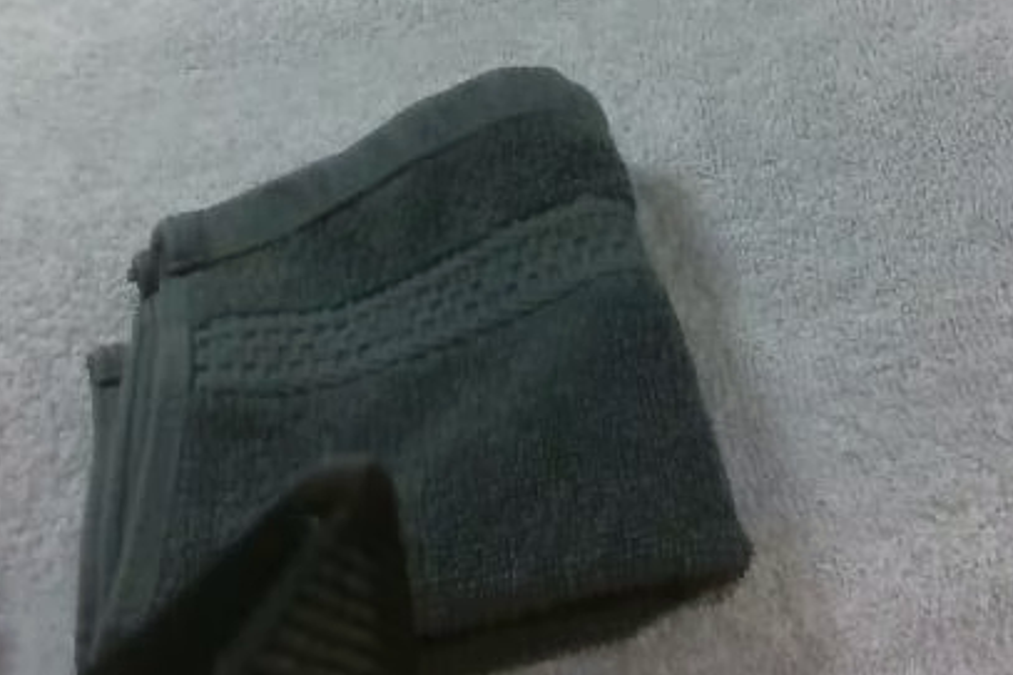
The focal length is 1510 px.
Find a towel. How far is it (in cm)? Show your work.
Pixel: (434, 307)
Endpoints: (97, 431), (670, 313)
Apparent size = √((670 − 97)² + (431 − 313)²) = 585 px
True size ≈ 12.7 cm
Distance from the camera = focal length × true size ÷ apparent size = 1510 × 12.7 ÷ 585 = 32.8 cm
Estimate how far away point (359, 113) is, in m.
0.408
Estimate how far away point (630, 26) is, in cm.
41.6
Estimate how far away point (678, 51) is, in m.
0.408
